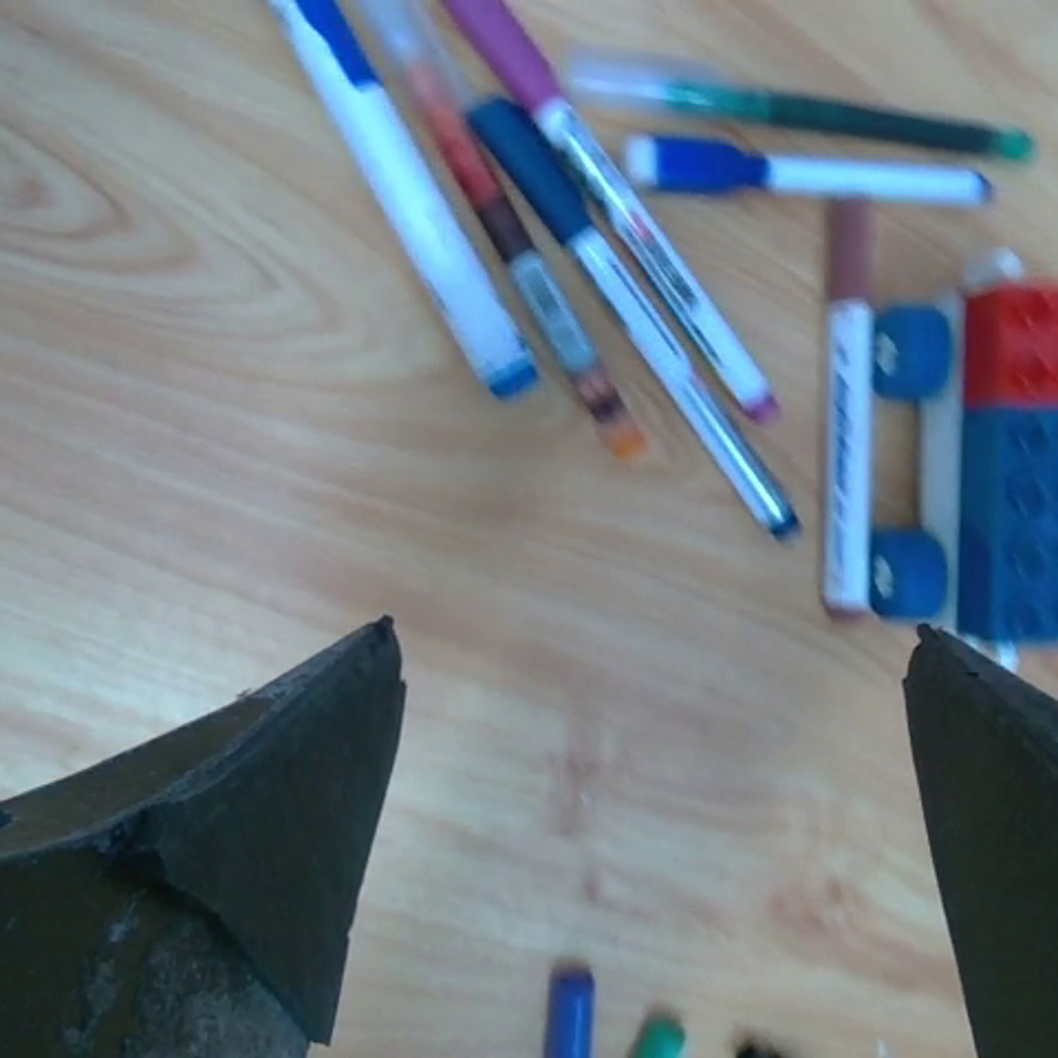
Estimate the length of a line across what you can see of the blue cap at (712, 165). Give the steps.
Physical size: about 3.9 cm
Endpoints: (627, 165), (768, 165)
Size in pixels = 768 - 627 = 141 px
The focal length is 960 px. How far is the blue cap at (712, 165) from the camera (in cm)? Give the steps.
Distance = focal length * physical size / size in pixels = 960 * 3.9 / 141 = 26.6 cm
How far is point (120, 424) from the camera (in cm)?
23.2
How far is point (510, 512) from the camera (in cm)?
25.9
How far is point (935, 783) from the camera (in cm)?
13.4
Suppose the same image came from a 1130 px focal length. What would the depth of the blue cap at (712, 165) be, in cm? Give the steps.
Distance = focal length * physical size / size in pixels = 1130 * 3.9 / 141 = 31.3 cm
